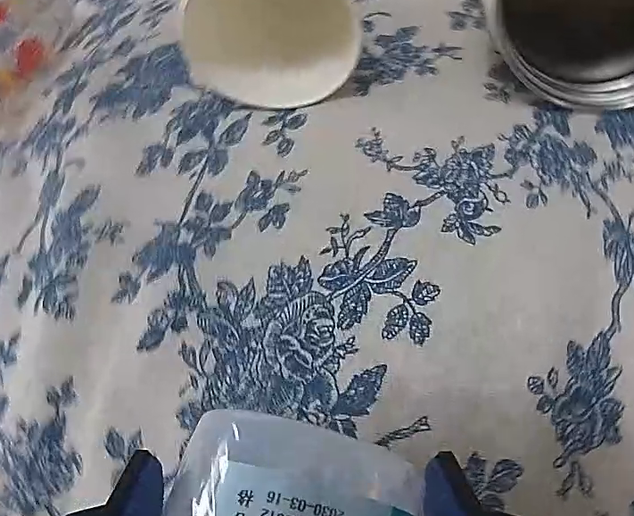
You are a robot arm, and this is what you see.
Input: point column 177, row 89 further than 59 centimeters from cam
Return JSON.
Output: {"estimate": false}
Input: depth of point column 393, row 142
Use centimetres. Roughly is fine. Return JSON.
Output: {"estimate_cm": 21}
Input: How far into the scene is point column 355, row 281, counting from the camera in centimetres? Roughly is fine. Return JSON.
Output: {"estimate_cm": 18}
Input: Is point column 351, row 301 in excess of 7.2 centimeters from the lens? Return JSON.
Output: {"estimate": true}
